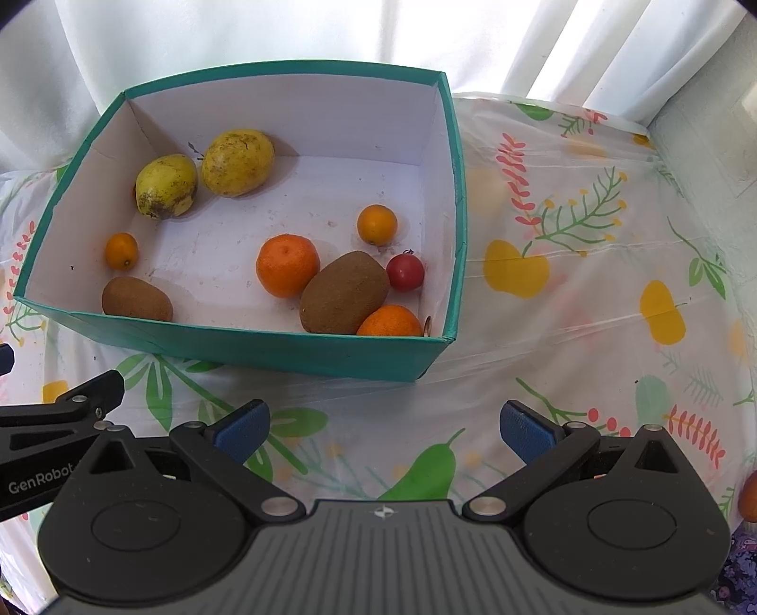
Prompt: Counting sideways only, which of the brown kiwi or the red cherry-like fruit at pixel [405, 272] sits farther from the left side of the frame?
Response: the red cherry-like fruit

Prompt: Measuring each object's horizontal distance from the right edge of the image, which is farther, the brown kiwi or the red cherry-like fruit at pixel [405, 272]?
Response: the brown kiwi

